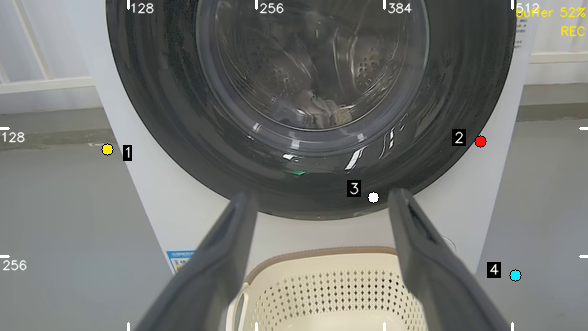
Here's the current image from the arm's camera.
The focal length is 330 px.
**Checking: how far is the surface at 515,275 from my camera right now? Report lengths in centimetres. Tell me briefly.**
About 60.0 cm.

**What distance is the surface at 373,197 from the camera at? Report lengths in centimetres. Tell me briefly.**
It's about 45.5 cm away.

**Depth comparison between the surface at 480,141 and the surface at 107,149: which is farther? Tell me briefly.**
The surface at 107,149 is the farther one.

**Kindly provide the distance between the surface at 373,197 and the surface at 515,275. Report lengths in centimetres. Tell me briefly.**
Somewhere around 38.2 cm.

